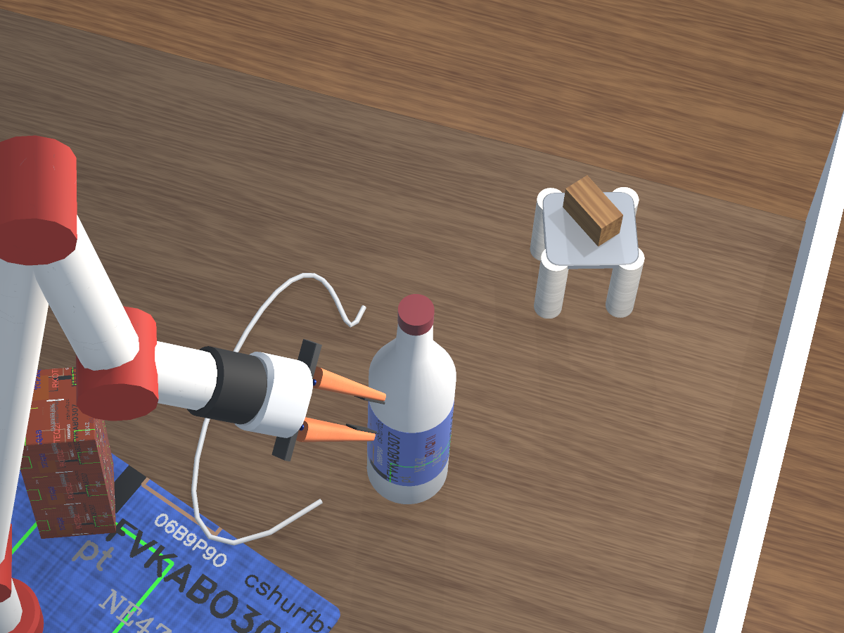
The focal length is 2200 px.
The box @ column 67, row 461 has a depth from the camera of 6.2 feet.
The real-world distance between the spot at column 549, row 309 and the spot at column 599, row 192 is approximately 0.4 feet.
From where the picture was taken, the spot at column 760, row 51 is about 10.9 feet away.
